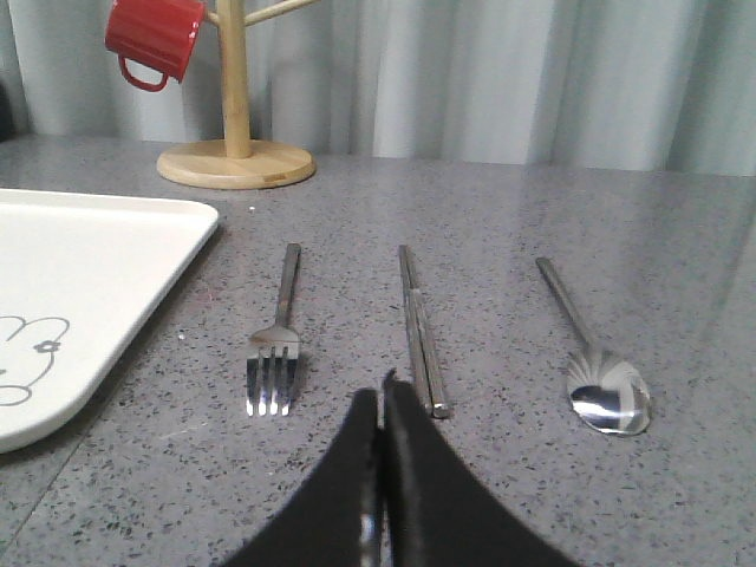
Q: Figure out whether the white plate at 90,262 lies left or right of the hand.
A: Aligning the TCP with the white plate at 90,262 requires a shift to the left.
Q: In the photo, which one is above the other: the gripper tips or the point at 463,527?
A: The gripper tips appear above the point at 463,527 in the photo.
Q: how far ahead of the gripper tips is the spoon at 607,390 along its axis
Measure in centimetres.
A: Along the gripper's pointing direction, the spoon at 607,390 lies ahead of the fingertips by 13.4 cm.
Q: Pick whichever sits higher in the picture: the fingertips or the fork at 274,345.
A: In the picture, the fork at 274,345 appears higher than the fingertips.
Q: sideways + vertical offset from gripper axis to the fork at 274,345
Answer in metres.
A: The alignment correction needed for the fork at 274,345 in the gripper frame is 0.051 m left and 0.058 m down.
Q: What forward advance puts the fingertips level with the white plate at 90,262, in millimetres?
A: The approach-axis offset between the TCP and the white plate at 90,262 is 248 mm.
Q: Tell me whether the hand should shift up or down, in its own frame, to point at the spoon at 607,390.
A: In the end effector's frame, the vertical direction toward the spoon at 607,390 is down.
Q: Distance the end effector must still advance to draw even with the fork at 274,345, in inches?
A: Only counting the approach direction, the fork at 274,345 is forward of the fingertip plane by 5.7 in.
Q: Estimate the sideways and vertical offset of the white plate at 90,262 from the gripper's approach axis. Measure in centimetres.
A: In the gripper frame, pointing the fingers straight at the white plate at 90,262 calls for a shift of 18.4 cm left and 5.5 cm down.
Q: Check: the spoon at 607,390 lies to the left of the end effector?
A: No
